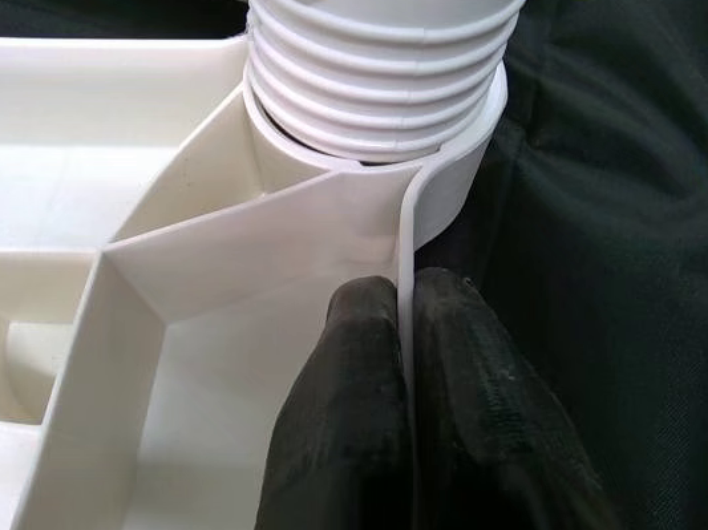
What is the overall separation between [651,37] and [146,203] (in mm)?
164

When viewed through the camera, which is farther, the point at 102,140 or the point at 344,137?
the point at 102,140

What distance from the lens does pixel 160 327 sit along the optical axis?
13.9cm

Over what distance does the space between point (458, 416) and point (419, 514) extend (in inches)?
0.60

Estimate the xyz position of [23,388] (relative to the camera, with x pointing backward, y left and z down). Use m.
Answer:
(-0.135, 0.082, 0.031)

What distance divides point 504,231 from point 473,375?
8.7 centimetres

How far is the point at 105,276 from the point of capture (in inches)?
4.51

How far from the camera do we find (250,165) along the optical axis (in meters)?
0.14

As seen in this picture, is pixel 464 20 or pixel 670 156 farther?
pixel 670 156

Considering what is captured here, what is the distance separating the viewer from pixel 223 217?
114 millimetres

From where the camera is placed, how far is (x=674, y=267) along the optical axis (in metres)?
0.14

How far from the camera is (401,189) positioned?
0.373 feet

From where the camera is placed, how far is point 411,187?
10.7cm

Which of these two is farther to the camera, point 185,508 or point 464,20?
point 185,508

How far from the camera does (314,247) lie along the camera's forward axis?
0.13 metres

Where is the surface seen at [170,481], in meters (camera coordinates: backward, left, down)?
(-0.125, 0.042, 0.049)

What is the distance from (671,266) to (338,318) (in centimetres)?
10.0
